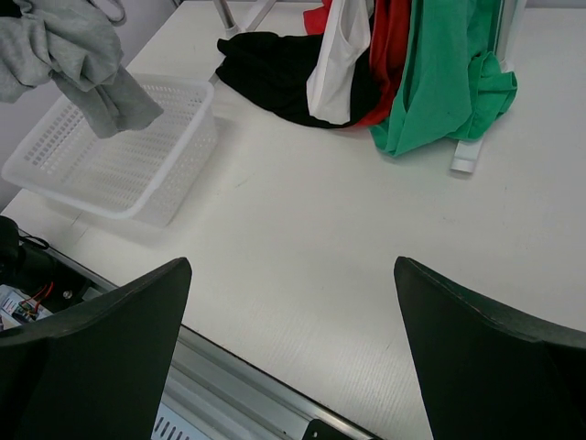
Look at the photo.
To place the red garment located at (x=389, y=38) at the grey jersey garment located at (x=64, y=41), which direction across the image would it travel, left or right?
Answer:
left
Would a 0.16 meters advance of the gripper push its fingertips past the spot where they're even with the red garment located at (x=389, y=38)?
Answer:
No.
